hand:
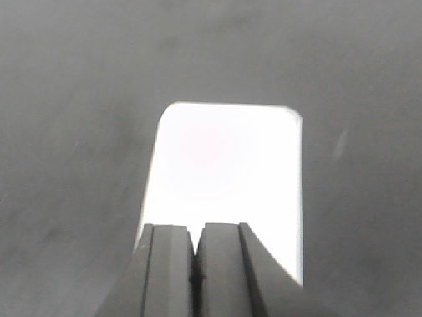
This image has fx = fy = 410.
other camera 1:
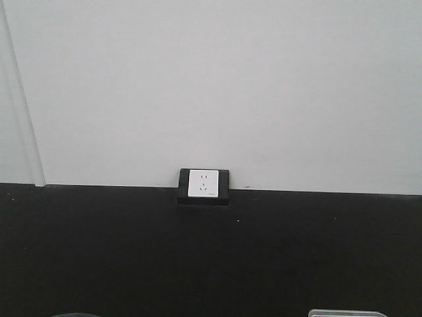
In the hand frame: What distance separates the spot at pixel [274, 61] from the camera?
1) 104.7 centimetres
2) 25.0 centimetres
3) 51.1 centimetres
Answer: 3) 51.1 centimetres
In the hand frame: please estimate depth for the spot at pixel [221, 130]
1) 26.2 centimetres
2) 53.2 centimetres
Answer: 1) 26.2 centimetres
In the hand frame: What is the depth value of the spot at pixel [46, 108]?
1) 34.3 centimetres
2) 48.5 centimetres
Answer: 2) 48.5 centimetres
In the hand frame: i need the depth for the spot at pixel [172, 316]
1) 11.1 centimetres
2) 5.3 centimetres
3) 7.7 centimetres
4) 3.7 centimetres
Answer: 3) 7.7 centimetres
